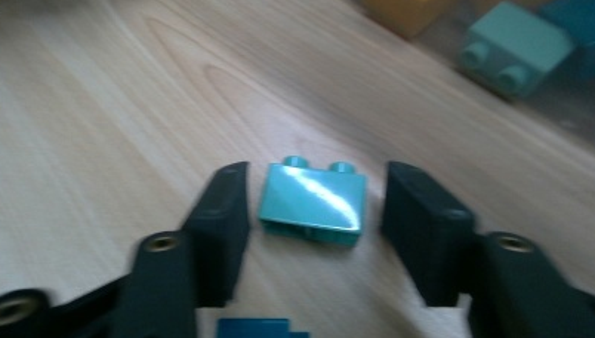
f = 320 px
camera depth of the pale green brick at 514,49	5 in
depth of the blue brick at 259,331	3 in
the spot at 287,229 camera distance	4 in
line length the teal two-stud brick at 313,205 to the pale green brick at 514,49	4 in
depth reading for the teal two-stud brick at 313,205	4 in
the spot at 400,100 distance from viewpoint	5 in
